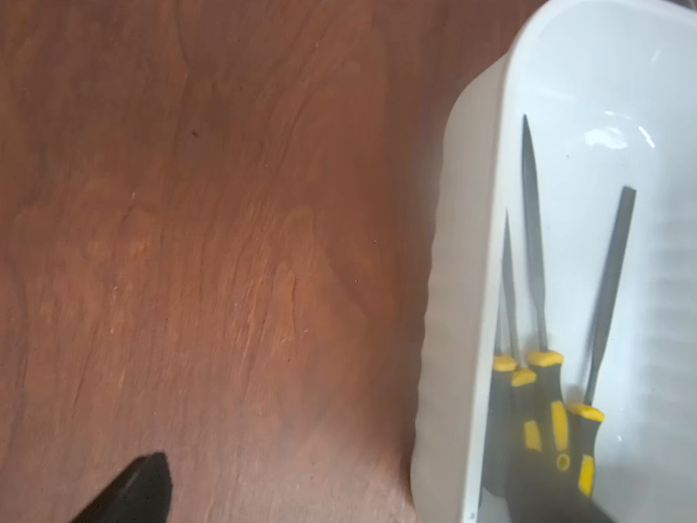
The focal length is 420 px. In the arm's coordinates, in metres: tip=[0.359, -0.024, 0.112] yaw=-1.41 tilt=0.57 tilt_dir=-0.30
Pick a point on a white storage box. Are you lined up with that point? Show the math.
White storage box: at (660, 103)
Spot straight below the gripper: (283, 345)
Offset right in the image ≈ 0.211 m
Offset up in the image ≈ 0.118 m
Image right, in the arm's axes = (cos(yaw), sin(yaw)) = (cos(-1.41), sin(-1.41)) = (0.160, -0.987)
Image up, in the arm's axes = (-sin(yaw), cos(yaw)) = (0.987, 0.160)
Move = offset right · image right + offset up · image up = 0.211 · (0.160, -0.987) + 0.118 · (0.987, 0.160) = (0.150, -0.189) m
Target = tip + move = (0.359, -0.024) + (0.150, -0.189) = (0.509, -0.213) m
Length of the move = √(0.150² + (-0.189)²) = 0.241 m
Lined up (within 0.02 m)? 0.241 ≥ 0.02, so no
